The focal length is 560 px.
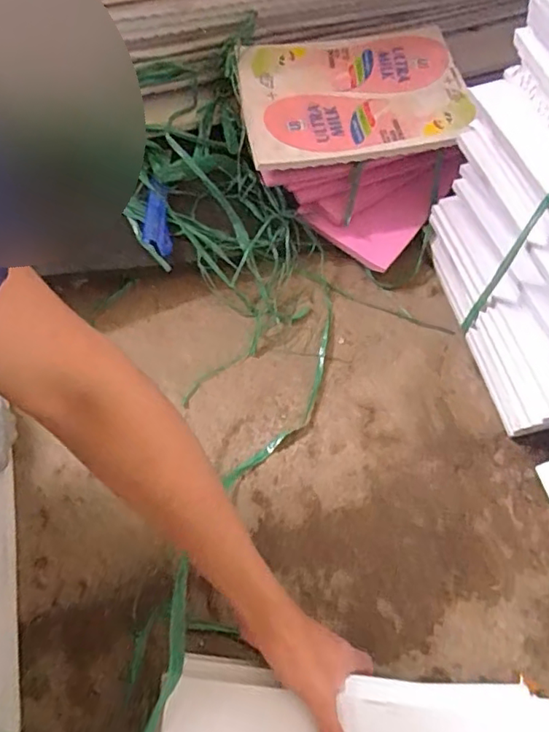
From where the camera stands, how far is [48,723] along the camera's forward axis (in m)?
0.48

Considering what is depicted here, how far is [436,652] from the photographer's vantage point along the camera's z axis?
515mm

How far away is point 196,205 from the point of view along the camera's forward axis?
0.65 metres

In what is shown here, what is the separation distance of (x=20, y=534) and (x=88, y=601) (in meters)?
0.09

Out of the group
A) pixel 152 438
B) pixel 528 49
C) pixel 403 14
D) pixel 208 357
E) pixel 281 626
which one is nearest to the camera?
pixel 152 438

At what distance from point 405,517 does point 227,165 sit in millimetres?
445

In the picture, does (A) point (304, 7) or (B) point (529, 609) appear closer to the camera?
(B) point (529, 609)

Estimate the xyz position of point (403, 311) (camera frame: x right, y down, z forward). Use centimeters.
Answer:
(15.0, -6.5, 63.6)

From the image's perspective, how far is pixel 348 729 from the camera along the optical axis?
1.323 ft

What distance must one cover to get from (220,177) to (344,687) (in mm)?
526

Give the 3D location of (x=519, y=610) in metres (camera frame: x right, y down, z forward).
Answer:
(0.226, 0.221, 0.530)

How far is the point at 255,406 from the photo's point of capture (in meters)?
0.60

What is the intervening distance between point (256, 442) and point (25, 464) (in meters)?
0.23

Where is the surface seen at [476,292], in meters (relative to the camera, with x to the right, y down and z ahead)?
(0.224, -0.083, 0.603)

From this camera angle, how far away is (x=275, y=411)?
1.973ft

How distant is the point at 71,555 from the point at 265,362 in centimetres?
25.9

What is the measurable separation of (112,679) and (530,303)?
50.3 cm

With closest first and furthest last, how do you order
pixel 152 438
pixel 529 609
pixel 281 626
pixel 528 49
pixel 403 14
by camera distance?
1. pixel 152 438
2. pixel 281 626
3. pixel 528 49
4. pixel 529 609
5. pixel 403 14

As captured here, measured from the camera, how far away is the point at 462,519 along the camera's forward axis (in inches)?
21.89

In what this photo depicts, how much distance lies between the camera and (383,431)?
0.59 m

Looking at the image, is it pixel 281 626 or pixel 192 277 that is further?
pixel 192 277

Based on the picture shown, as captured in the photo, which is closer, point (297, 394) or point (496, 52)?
point (297, 394)

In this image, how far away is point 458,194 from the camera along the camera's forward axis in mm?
597
